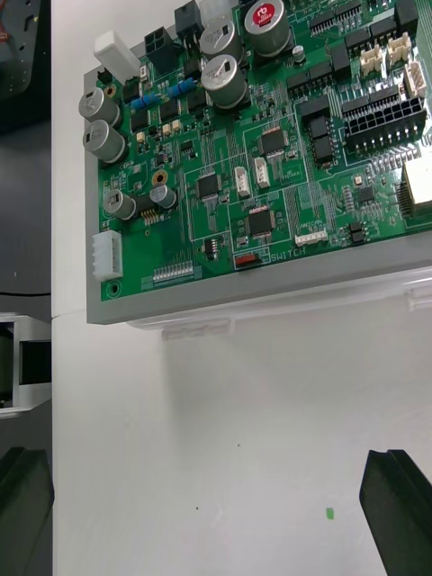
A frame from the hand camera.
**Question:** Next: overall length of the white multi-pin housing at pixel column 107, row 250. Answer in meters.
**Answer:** 0.024 m

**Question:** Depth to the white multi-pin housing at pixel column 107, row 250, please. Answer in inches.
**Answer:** 7.0 in

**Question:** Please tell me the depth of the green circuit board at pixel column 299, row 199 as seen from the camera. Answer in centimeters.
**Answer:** 14.8 cm

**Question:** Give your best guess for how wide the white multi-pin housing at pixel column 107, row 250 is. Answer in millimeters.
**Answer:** 14 mm

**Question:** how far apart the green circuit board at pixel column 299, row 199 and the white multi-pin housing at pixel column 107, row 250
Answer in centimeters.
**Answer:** 9.5 cm

